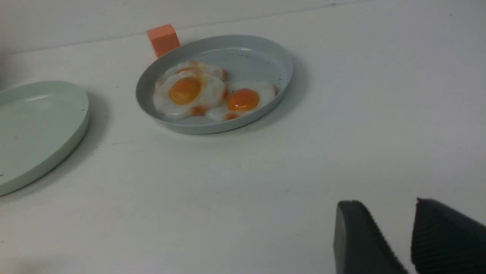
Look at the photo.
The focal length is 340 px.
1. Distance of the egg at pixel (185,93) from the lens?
391 mm
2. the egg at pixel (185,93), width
92 mm
